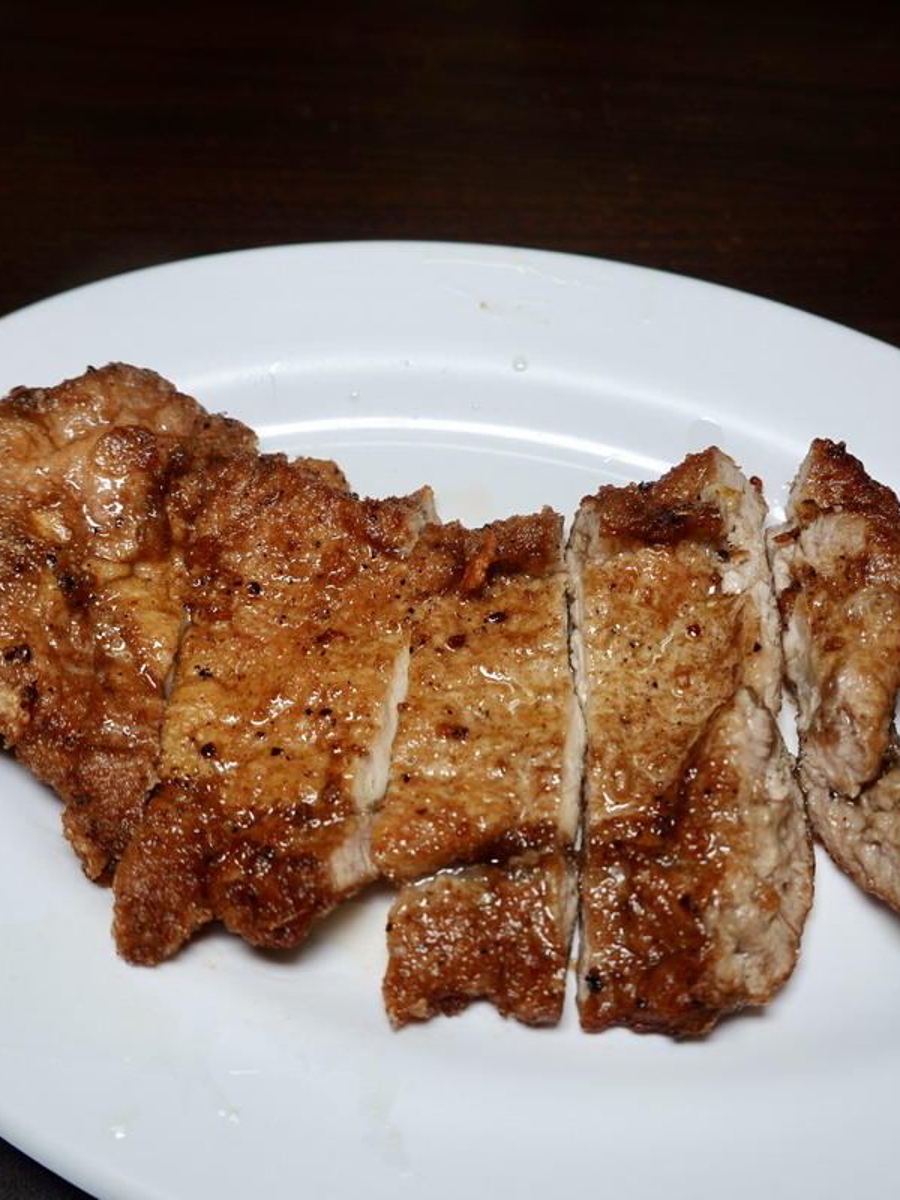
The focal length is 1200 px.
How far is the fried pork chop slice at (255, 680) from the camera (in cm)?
21.4
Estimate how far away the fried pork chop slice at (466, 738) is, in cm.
19.7
